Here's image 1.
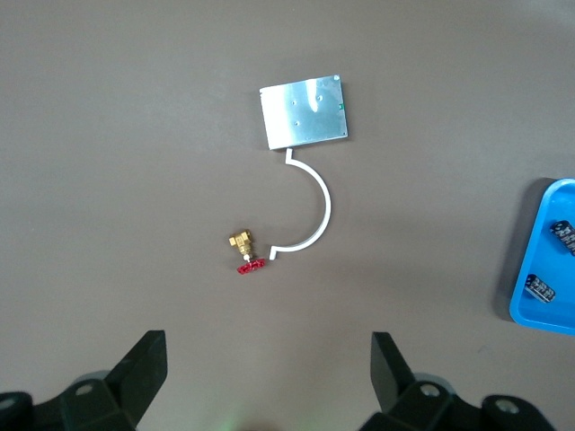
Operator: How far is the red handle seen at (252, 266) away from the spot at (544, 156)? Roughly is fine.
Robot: Around 537 millimetres
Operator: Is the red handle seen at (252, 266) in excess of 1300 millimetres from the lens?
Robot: No
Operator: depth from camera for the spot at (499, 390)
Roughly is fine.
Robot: Around 664 millimetres
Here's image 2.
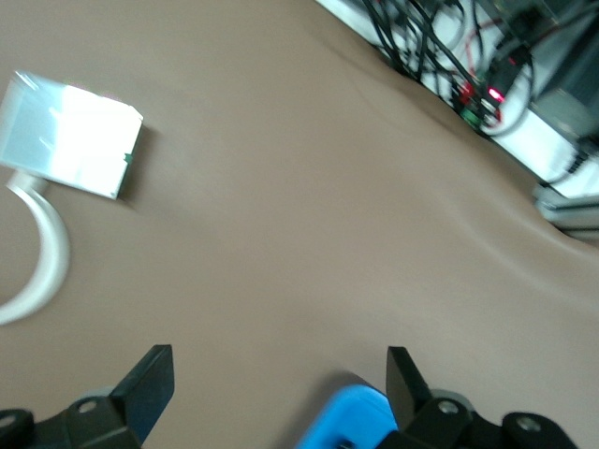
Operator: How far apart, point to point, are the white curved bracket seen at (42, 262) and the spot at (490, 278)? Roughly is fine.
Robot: Around 548 millimetres
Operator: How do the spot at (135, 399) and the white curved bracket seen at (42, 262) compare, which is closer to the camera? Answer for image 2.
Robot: The spot at (135, 399)
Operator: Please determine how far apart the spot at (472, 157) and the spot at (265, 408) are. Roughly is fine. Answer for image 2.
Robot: Around 411 millimetres
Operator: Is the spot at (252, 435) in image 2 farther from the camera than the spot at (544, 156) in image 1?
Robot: No
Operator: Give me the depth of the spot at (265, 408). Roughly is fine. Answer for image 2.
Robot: Around 438 millimetres
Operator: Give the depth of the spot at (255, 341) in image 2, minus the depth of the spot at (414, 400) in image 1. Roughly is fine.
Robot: 338 millimetres
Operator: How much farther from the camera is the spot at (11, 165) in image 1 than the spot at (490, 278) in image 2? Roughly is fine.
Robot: 180 millimetres
